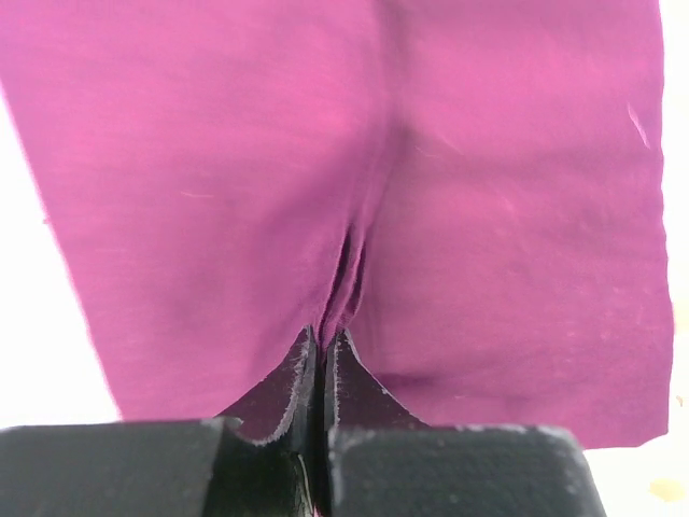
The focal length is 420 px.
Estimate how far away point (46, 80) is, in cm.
17.6
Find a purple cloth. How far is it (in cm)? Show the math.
Position in the image: (223, 150)
Edges: (52, 223), (661, 223)
Size in pixels = 661 − 52 = 609 px
Actual size ≈ 27.2 cm
Distance from the camera = focal length × actual size / size in pixels = 420 × 27.2 / 609 = 18.8 cm
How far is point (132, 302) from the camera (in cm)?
19.4
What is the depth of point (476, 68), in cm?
16.4
